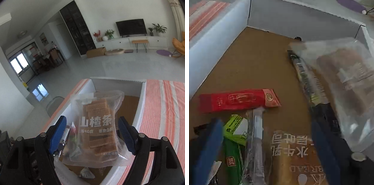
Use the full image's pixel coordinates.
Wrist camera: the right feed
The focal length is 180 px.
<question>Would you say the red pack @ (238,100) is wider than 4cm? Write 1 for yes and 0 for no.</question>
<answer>0</answer>
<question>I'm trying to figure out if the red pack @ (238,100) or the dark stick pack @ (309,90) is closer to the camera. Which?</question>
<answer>The red pack.</answer>
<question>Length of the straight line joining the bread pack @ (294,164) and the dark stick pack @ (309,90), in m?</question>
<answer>0.167m.</answer>
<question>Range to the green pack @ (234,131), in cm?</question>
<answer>24.6cm.</answer>
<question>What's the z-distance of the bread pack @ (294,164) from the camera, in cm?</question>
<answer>19.8cm.</answer>
